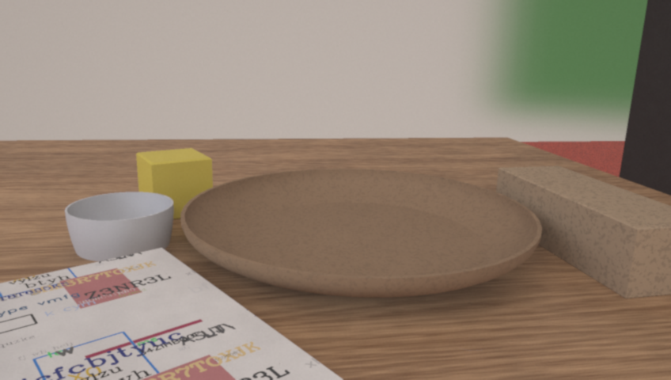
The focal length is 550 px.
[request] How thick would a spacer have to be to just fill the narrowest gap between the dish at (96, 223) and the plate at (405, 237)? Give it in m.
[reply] 0.007 meters
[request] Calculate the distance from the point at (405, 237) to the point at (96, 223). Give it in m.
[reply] 0.188 meters
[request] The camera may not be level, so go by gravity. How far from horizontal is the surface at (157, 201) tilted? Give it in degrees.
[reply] 87 deg
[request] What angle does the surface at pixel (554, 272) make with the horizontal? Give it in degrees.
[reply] 0 deg
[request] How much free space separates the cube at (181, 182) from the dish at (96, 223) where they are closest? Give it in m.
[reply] 0.013 meters
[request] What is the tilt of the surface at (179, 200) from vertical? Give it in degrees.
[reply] 0 deg
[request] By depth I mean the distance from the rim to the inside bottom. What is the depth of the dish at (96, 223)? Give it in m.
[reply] 0.024 meters
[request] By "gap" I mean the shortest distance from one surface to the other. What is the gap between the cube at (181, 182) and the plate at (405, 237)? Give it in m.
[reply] 0.009 meters
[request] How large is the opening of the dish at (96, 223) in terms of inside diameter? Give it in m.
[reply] 0.060 meters
